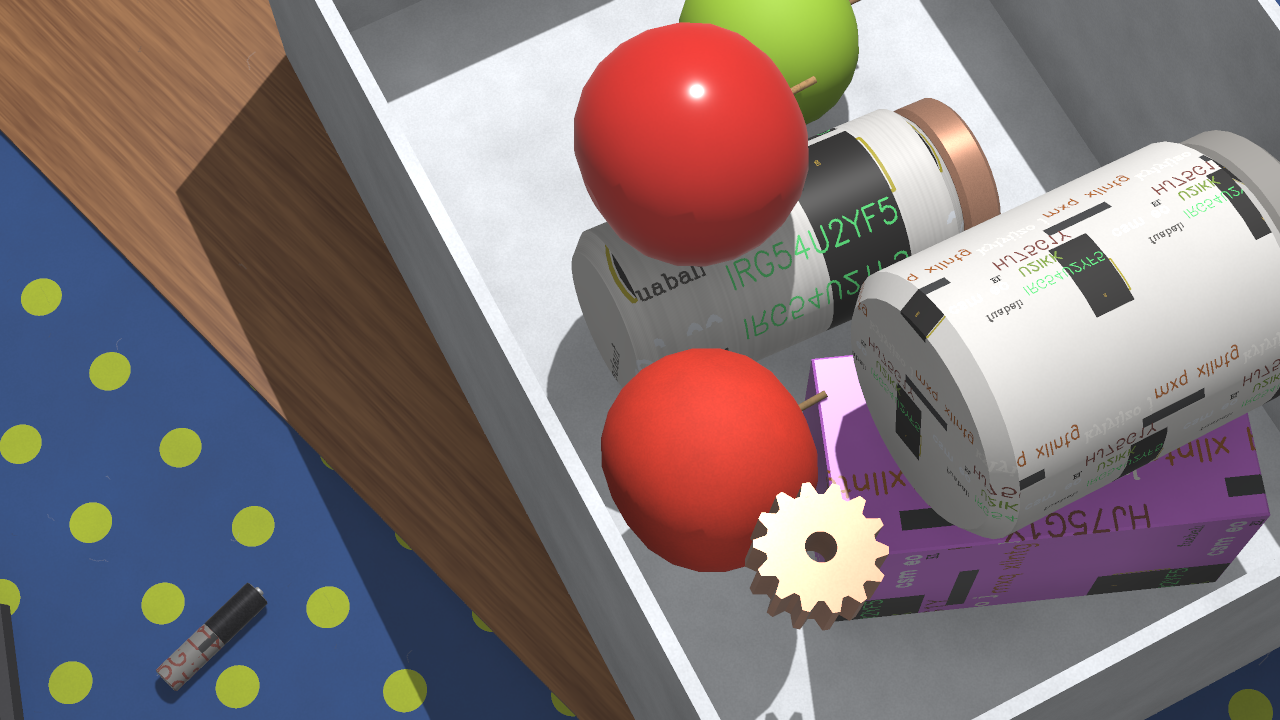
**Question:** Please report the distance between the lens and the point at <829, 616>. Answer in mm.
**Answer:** 662 millimetres

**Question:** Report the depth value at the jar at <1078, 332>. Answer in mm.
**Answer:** 625 millimetres

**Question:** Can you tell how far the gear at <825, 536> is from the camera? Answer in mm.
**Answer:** 670 millimetres

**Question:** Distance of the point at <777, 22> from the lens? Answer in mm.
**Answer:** 783 millimetres

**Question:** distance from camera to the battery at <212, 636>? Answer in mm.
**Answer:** 766 millimetres

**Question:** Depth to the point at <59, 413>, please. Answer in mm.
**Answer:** 809 millimetres

